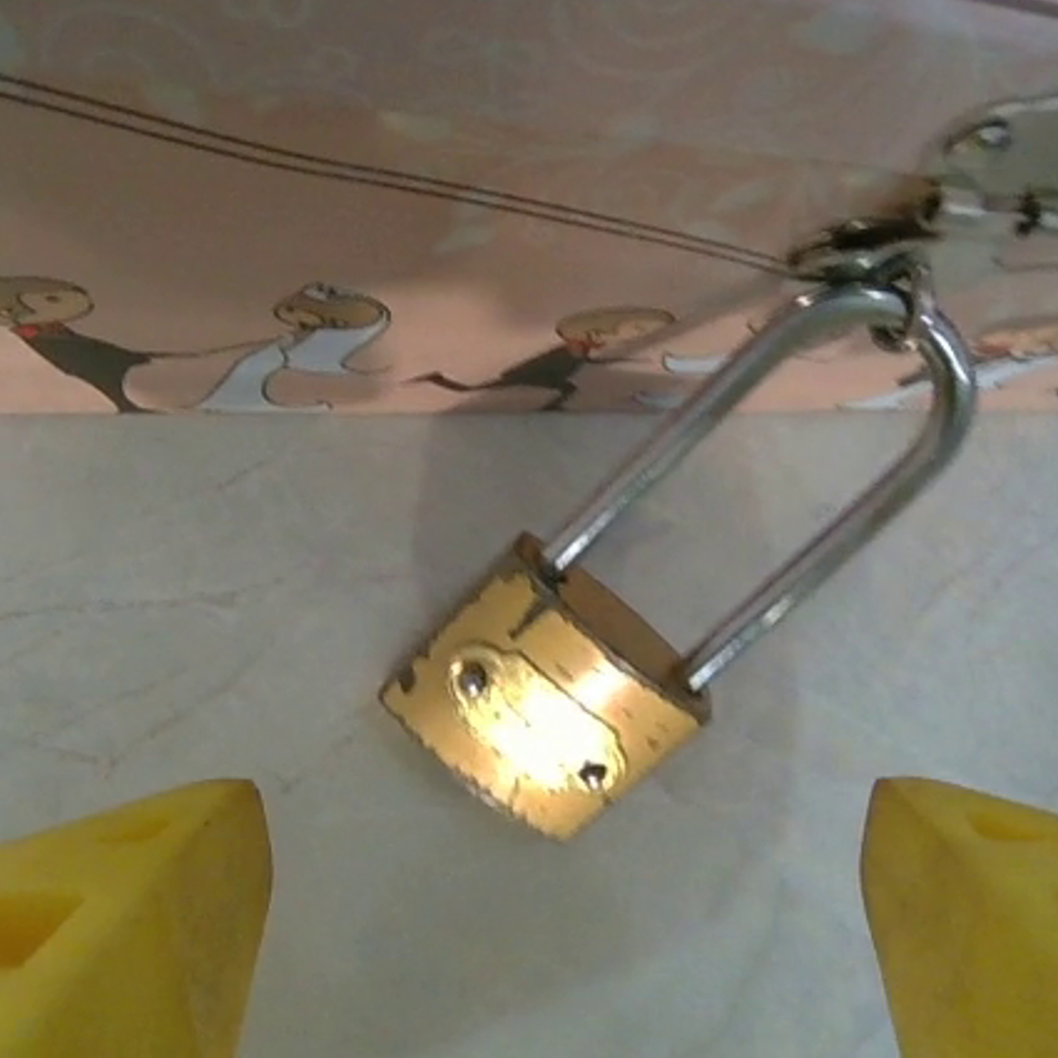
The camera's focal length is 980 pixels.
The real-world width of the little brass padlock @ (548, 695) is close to 24 mm.
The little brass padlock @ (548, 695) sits 106 mm from the camera.
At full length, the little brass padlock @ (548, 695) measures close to 71 mm.
